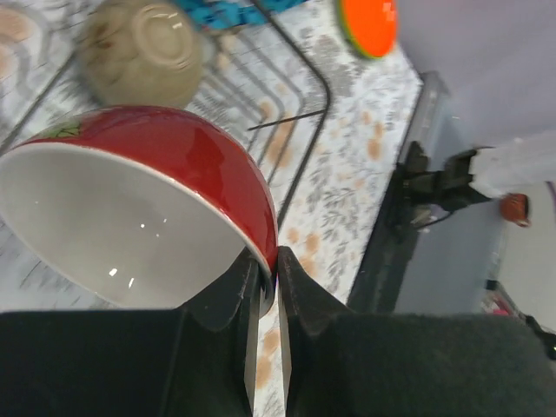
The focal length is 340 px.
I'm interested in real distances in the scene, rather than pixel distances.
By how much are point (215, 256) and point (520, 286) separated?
119.5 centimetres

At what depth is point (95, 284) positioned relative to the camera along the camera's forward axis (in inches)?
6.79

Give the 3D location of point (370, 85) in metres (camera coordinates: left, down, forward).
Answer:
(-0.175, -0.222, 0.597)

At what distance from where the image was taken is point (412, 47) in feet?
2.313

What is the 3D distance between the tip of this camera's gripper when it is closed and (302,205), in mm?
342

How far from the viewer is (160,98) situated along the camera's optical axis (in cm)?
28.5

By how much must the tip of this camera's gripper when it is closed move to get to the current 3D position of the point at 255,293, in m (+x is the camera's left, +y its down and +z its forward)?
(0.004, 0.009, -0.038)

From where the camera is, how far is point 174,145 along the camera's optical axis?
111mm

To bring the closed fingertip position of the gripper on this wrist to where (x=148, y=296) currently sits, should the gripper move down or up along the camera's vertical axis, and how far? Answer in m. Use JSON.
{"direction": "down", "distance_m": 0.028}

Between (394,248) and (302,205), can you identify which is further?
(394,248)

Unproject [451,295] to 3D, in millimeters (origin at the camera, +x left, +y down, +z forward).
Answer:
(-413, 193, 774)

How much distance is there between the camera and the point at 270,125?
454 mm

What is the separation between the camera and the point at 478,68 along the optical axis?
0.695 metres

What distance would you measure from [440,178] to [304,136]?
26.8 centimetres

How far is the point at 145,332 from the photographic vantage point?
0.032 metres

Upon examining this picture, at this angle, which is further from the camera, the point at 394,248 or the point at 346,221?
the point at 394,248

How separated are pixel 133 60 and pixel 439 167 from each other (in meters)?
0.679

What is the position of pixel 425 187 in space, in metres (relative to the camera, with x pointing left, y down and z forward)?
(-0.277, -0.044, 0.609)

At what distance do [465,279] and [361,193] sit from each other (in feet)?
1.479

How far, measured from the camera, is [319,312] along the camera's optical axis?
78mm

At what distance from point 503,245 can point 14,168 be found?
117.2cm

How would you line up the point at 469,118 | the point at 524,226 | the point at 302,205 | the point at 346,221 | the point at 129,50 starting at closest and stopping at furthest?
the point at 129,50, the point at 302,205, the point at 346,221, the point at 469,118, the point at 524,226

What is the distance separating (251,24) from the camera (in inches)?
16.81

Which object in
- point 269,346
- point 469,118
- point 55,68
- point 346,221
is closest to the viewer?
point 55,68

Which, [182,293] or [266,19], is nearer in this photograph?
[182,293]

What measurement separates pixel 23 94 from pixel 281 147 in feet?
0.945

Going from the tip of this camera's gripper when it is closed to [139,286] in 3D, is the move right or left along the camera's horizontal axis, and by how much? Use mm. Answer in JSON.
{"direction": "left", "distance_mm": 70}
